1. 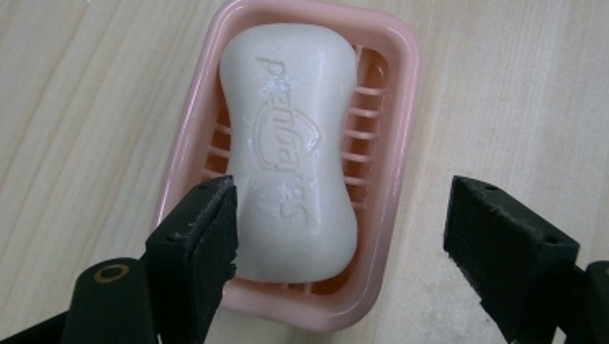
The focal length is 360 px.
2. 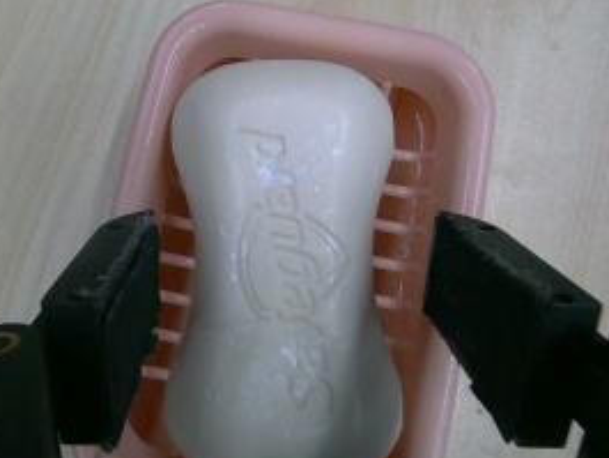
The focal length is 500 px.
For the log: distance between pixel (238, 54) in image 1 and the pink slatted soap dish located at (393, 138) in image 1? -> I'd say 2.5 inches.
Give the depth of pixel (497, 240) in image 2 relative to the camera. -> Looks like 3.5 inches.
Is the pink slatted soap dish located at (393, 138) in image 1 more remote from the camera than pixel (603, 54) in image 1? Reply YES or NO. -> NO.
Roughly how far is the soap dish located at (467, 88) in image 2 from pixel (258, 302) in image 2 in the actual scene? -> Close to 2.8 inches.
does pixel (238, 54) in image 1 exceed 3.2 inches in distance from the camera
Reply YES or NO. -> YES.
